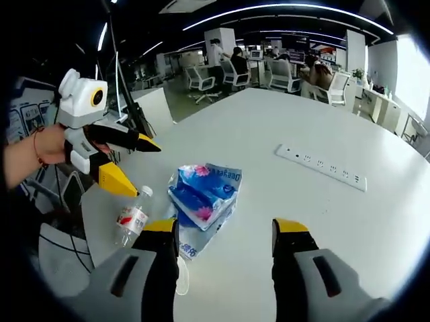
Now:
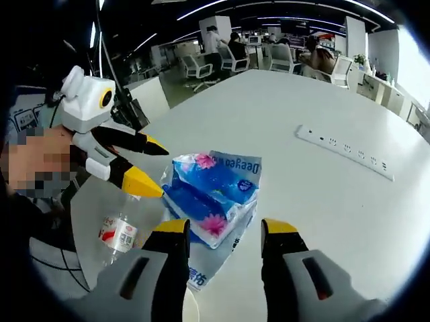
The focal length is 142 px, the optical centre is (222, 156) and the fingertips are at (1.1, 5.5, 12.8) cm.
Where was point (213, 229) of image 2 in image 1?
[204, 217]
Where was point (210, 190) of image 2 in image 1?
[204, 190]
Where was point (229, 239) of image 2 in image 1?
[214, 224]
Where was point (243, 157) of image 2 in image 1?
[229, 169]
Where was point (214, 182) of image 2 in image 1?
[207, 185]
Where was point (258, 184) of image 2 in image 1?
[237, 188]
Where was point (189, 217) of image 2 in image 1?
[187, 209]
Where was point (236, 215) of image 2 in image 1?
[220, 208]
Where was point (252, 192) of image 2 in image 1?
[232, 193]
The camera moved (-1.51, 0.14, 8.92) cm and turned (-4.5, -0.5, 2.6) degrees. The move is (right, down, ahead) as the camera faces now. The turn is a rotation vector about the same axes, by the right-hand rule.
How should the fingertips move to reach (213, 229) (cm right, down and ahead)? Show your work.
Same point in image 1: (204, 217)
Lens distortion: too large to triangulate
Depth by eye ≈ 16.0 cm
Right of the camera ≈ -1.1 cm
Down from the camera ≈ 9.1 cm
From the fingertips = (right, down, depth) − fingertips = (-1.1, 9.1, 16.0) − (1.1, 5.5, 12.8) = (-2.2, 3.6, 3.2) cm
Between the fingers? no
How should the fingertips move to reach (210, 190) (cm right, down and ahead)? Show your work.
Same point in image 1: (204, 190)
Lens distortion: too large to triangulate
Depth by eye ≈ 19.0 cm
Right of the camera = (x − centre x) × depth / focal length = (210 − 222) × 19.0 / 142 = -1.6 cm
Down from the camera = (y − centre y) × depth / focal length = (190 − 156) × 19.0 / 142 = 4.5 cm
From the fingertips = (right, down, depth) − fingertips = (-1.6, 4.5, 19.0) − (1.1, 5.5, 12.8) = (-2.7, -1.0, 6.2) cm
Between the fingers? no
